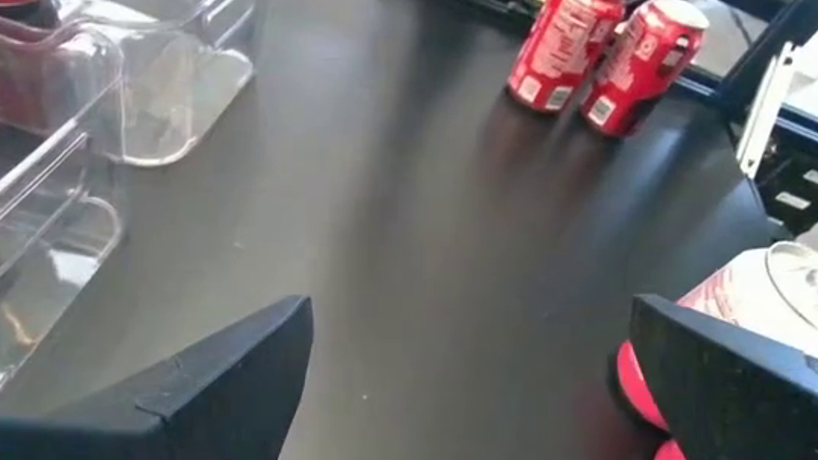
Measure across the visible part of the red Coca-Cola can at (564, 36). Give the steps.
Actual size ≈ 6.1 cm
Endpoints: (536, 22), (600, 54)
Size in the image = √((600 − 536)² + (54 − 22)²) = 72 px
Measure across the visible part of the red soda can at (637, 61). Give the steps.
Actual size ≈ 6.0 cm
Endpoints: (615, 45), (670, 86)
Size in the image = √((670 − 615)² + (86 − 45)²) = 69 px
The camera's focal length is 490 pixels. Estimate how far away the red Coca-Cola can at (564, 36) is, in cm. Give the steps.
Distance from the camera = focal length × actual size / size in the image = 490 × 6.1 / 72 = 41.5 cm
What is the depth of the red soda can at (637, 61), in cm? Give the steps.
Distance from the camera = focal length × actual size / size in the image = 490 × 6.0 / 69 = 42.6 cm
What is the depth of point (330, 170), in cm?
34.7
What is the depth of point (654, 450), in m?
0.29
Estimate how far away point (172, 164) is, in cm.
31.0
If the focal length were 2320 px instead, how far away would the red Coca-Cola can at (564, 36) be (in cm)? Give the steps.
Distance from the camera = focal length × actual size / size in the image = 2320 × 6.1 / 72 = 196.6 cm
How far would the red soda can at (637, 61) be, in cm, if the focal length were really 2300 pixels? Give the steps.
Distance from the camera = focal length × actual size / size in the image = 2300 × 6.0 / 69 = 200.0 cm
